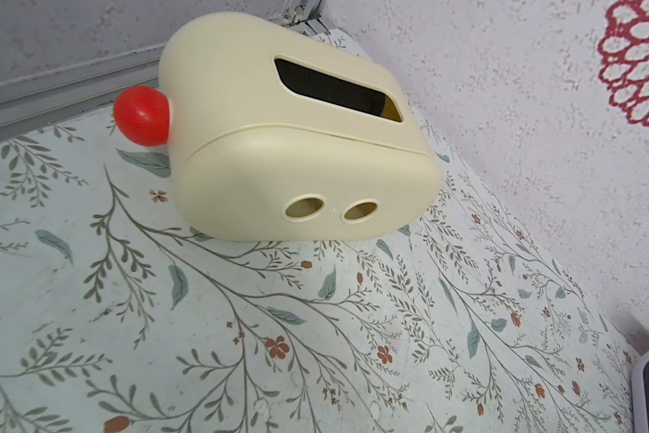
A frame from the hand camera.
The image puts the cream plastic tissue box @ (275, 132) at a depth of 7 inches.
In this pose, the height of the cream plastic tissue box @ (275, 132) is 4 inches.
